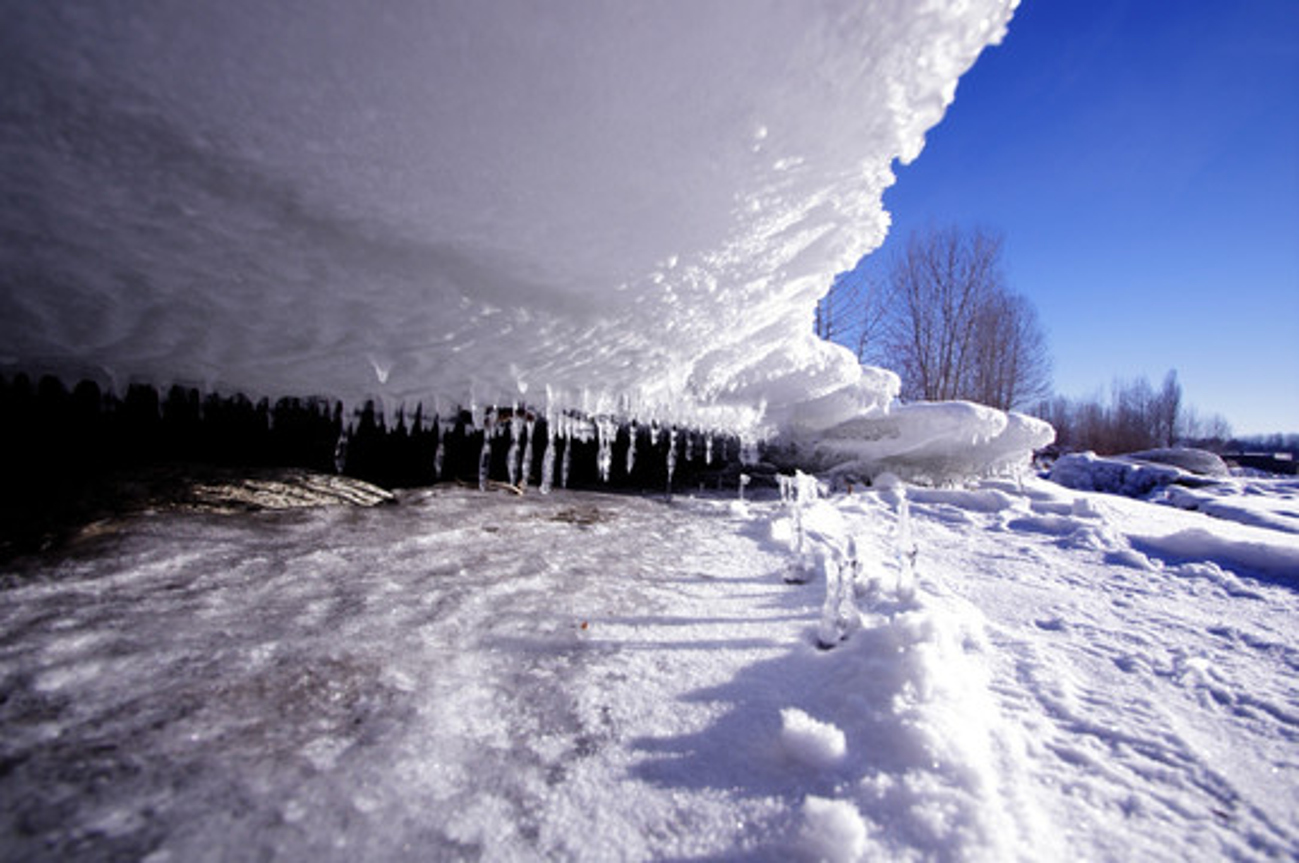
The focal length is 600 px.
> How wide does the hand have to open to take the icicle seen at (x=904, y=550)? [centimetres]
2.9 centimeters
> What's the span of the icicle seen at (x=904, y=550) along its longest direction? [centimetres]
15.0 centimeters
